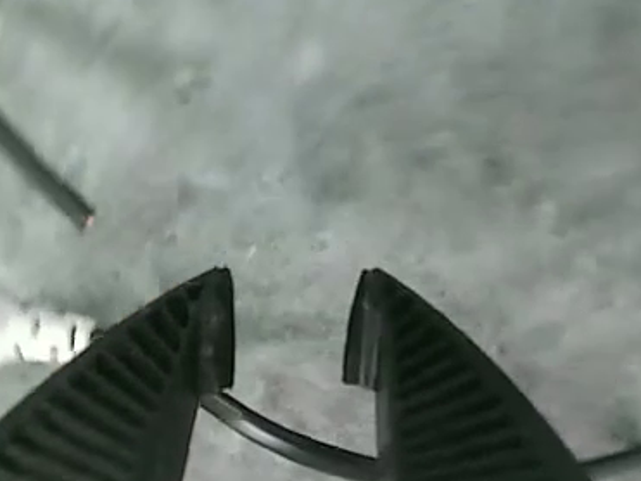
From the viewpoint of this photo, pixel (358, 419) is 0.18 m away.
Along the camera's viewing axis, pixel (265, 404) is 0.18 m out.
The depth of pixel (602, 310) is 0.16 m.
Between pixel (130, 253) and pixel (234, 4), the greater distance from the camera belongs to pixel (130, 253).
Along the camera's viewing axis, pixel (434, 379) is 0.11 m out.
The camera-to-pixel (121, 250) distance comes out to 0.15 m.
